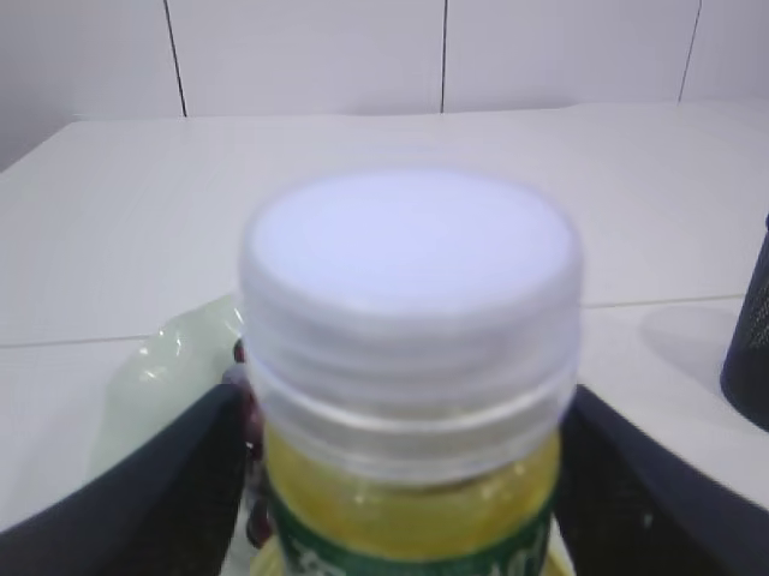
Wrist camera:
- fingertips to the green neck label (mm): 42
